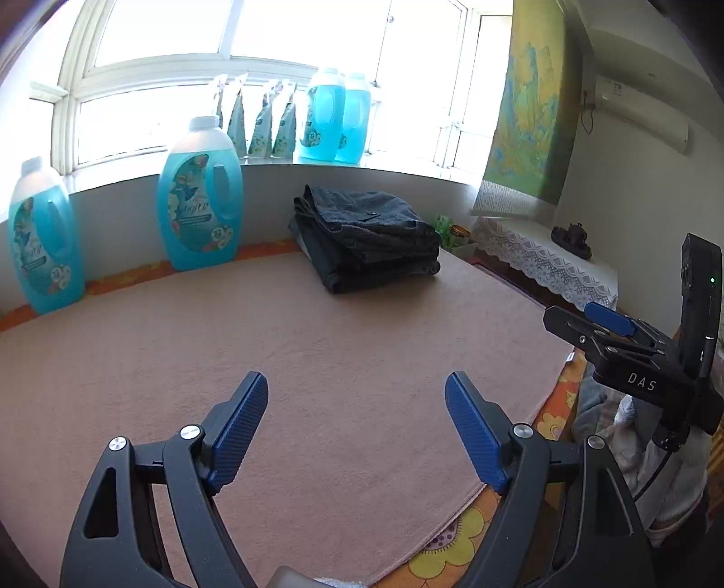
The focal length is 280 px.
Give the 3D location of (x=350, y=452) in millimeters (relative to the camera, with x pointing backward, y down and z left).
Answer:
(-225, 136, 6)

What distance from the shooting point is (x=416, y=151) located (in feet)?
5.554

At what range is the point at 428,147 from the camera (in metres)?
1.731

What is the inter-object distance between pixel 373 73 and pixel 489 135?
2.922 ft

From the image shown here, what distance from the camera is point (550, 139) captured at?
1.141 m

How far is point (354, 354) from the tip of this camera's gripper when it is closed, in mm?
210

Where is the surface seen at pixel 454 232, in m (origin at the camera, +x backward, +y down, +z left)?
(-0.856, -0.223, -0.317)

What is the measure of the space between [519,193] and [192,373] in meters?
1.494

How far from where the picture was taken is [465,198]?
3.171 ft

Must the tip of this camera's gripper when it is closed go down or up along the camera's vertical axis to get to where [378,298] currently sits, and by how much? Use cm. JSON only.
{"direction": "up", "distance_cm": 3.8}

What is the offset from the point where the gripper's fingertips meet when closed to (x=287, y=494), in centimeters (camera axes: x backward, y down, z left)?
(-4.9, 12.1, 5.6)

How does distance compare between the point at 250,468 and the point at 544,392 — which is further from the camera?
the point at 544,392

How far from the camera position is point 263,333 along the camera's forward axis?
34.2 centimetres

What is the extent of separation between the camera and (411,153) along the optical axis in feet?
5.509

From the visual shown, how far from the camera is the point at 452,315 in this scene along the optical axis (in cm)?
45.6

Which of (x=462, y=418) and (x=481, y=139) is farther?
(x=481, y=139)

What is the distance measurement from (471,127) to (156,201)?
6.752 ft

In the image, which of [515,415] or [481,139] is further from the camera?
[481,139]

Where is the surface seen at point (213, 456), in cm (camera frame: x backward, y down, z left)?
(-6.3, 4.4, 4.1)

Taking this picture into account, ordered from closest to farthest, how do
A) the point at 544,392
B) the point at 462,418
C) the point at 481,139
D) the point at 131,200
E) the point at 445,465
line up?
the point at 462,418 → the point at 445,465 → the point at 544,392 → the point at 131,200 → the point at 481,139

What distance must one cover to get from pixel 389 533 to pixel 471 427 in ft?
0.521

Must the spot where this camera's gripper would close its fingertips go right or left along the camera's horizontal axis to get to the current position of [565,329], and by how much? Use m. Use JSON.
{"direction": "right", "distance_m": 0.137}

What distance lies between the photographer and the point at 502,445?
67 millimetres

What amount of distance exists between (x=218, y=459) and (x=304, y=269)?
0.459 m

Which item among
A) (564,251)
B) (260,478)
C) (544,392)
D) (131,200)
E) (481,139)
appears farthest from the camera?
(481,139)

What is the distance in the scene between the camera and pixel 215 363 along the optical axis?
28.2 cm

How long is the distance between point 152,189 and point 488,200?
1130 mm
